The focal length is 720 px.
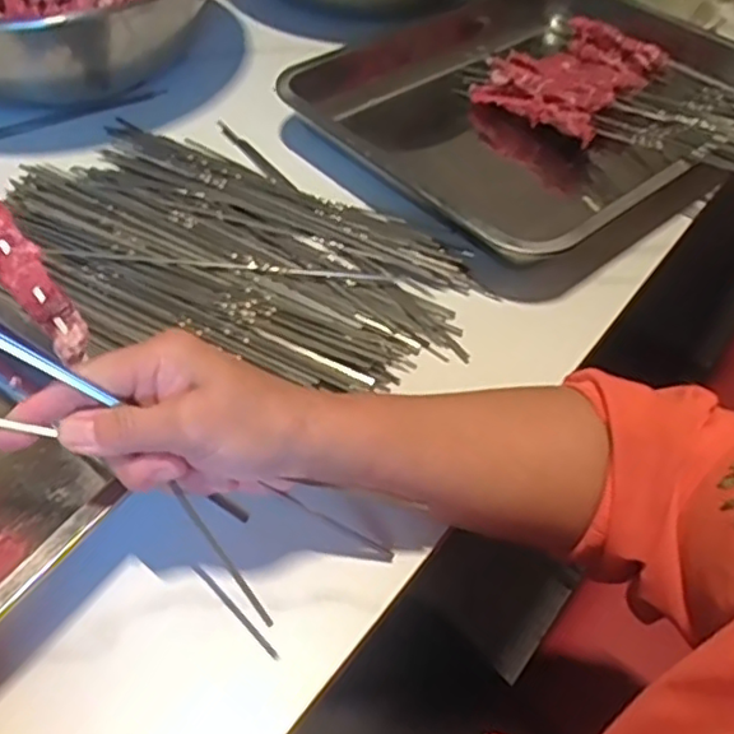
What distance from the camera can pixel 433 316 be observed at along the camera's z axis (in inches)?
19.30

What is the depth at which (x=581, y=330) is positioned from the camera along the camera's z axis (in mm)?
509

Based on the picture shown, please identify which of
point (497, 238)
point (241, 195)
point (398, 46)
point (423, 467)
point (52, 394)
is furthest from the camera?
point (398, 46)

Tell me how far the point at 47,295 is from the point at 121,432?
0.077 m

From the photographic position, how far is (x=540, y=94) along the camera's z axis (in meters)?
0.640

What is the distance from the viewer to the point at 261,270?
0.491m

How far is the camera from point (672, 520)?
0.347 m

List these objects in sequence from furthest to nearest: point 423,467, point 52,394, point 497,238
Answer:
point 497,238, point 423,467, point 52,394

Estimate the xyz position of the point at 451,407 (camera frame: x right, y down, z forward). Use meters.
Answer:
(0.041, 0.020, 0.363)

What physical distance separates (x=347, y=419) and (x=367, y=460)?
0.024 metres

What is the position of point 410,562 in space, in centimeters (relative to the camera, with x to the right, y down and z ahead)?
(2.2, 10.1, 37.4)

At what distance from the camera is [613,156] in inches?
26.99

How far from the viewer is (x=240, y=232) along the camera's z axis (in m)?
0.525

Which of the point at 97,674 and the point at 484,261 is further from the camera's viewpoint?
the point at 484,261

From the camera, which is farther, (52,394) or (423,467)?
(423,467)

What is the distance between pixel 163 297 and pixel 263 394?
187 millimetres

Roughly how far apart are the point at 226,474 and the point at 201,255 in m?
0.236

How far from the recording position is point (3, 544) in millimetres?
352

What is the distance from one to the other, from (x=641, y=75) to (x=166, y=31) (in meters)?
0.427

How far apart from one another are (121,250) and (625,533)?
36.3cm

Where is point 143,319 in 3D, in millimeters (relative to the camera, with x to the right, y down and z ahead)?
(-144, -30, 454)

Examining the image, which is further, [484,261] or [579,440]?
[484,261]

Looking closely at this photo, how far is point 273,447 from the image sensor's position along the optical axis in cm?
31.1
